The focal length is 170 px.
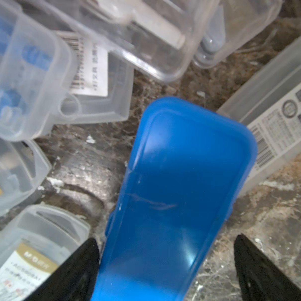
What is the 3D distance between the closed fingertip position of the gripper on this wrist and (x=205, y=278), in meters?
0.056

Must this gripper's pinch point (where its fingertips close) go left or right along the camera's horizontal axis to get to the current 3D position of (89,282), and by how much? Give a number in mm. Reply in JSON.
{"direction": "left", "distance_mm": 40}

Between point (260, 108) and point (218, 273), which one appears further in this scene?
point (218, 273)

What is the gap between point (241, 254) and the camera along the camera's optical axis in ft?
0.270

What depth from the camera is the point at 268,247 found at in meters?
0.114

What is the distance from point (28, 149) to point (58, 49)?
0.053 metres

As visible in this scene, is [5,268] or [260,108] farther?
[5,268]

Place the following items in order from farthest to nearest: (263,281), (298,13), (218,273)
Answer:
(218,273)
(298,13)
(263,281)

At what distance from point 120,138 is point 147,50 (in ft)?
0.168

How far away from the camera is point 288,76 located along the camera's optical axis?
0.073 meters

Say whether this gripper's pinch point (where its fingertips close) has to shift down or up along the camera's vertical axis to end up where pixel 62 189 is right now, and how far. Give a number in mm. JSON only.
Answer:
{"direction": "up", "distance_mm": 27}

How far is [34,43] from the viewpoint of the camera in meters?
0.065

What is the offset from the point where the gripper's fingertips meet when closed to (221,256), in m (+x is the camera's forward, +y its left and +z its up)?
(0.022, -0.042, -0.021)

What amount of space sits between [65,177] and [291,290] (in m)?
0.119

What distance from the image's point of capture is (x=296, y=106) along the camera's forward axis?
0.076m

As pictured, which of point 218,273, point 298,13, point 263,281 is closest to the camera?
point 263,281

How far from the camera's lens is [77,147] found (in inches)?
4.13

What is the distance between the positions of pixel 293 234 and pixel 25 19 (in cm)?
18.3

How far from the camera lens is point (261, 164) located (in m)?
0.082

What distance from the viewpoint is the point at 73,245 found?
0.099m

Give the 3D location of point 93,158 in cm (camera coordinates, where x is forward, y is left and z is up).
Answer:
(10.6, 3.4, -0.4)

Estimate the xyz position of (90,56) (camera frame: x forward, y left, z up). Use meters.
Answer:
(0.072, 0.025, 0.036)

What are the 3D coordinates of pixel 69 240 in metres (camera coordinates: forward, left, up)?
(0.099, 0.045, -0.046)

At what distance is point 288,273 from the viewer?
0.118 metres

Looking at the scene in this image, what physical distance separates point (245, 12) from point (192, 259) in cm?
11.8
